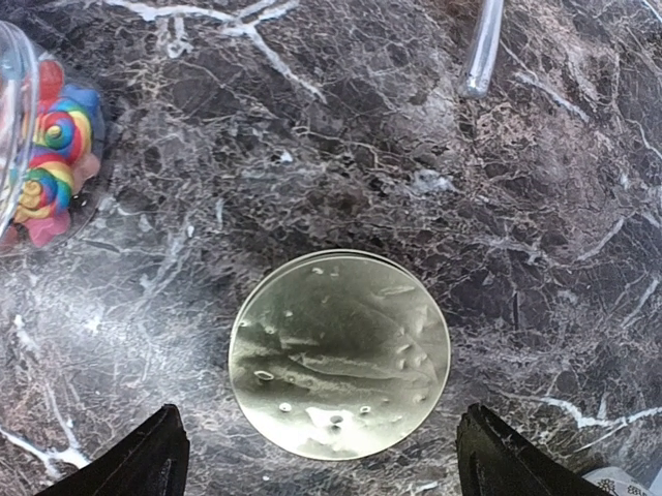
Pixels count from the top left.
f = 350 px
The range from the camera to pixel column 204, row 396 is 5.1 inches.
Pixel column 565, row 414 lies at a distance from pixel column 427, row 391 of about 3.8 inches.
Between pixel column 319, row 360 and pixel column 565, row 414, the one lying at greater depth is pixel column 565, row 414.
